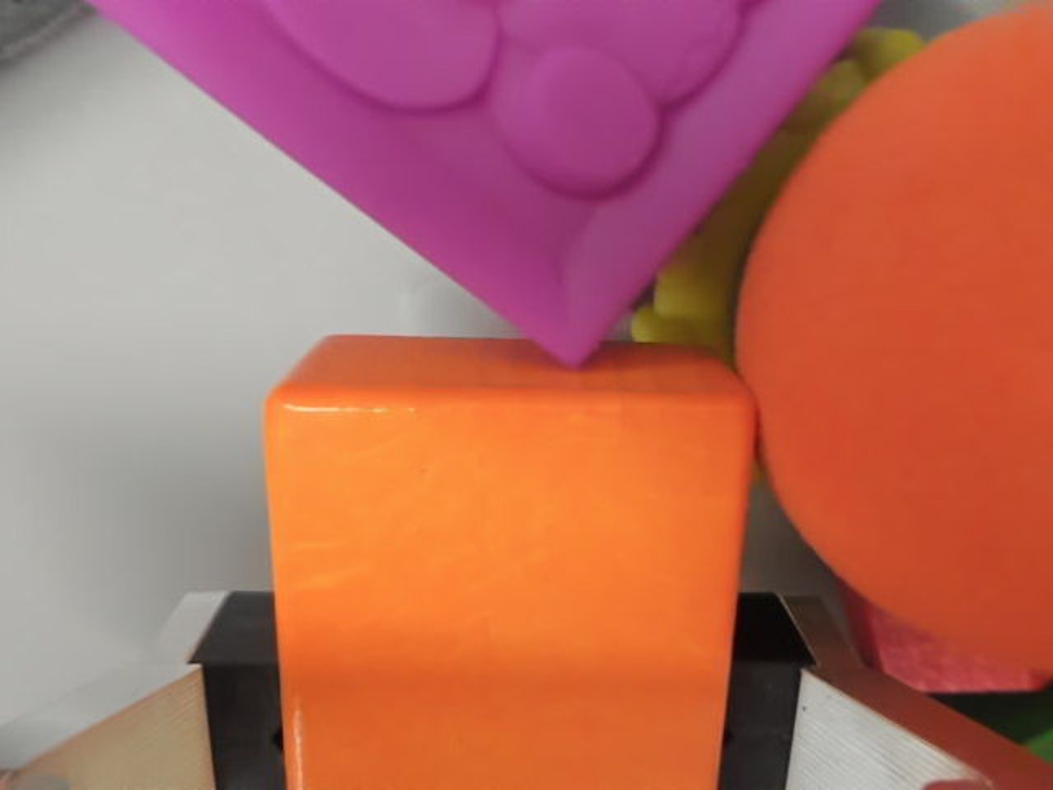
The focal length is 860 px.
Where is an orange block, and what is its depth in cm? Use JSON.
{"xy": [505, 530], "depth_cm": 7.7}
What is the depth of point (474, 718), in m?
0.083
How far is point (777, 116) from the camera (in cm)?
7.5
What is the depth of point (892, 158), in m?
0.064
